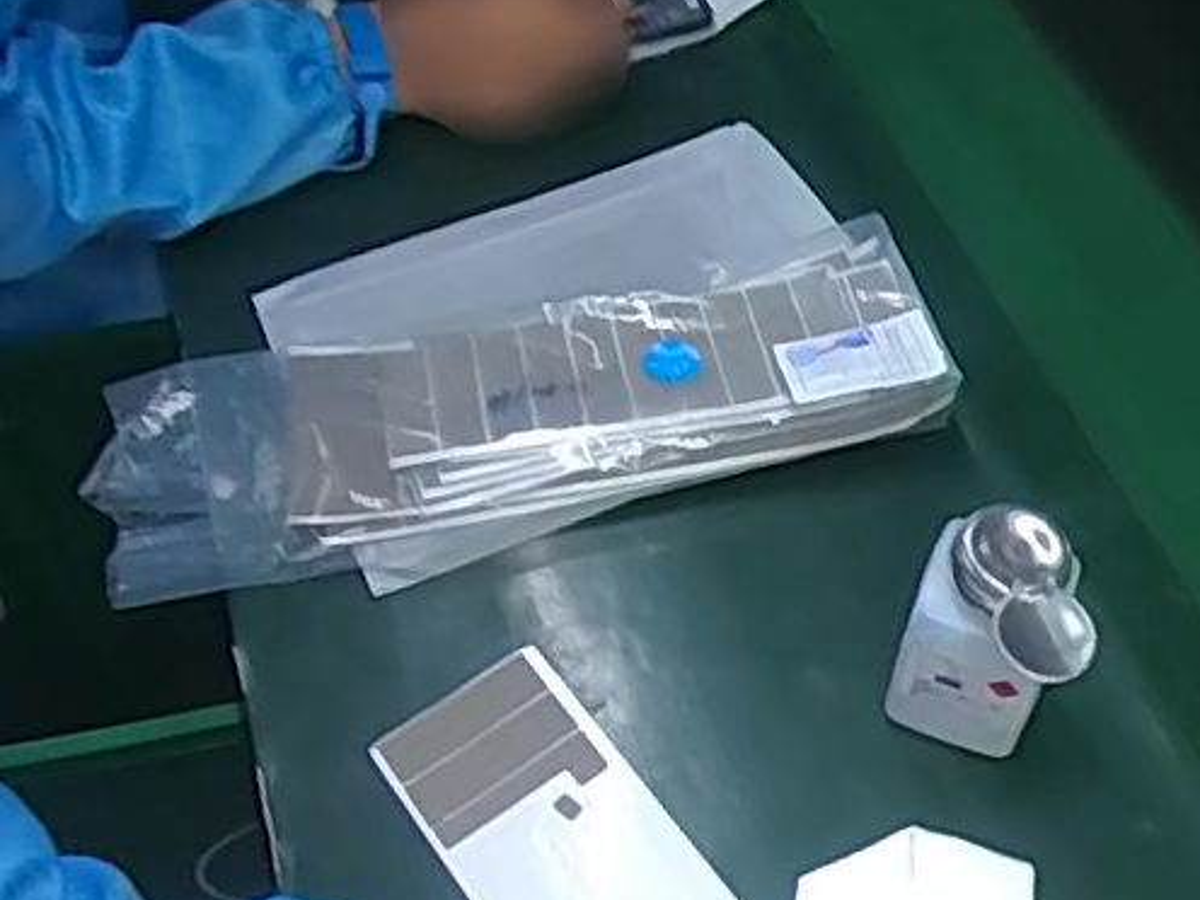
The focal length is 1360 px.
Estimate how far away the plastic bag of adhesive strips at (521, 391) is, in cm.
62.9
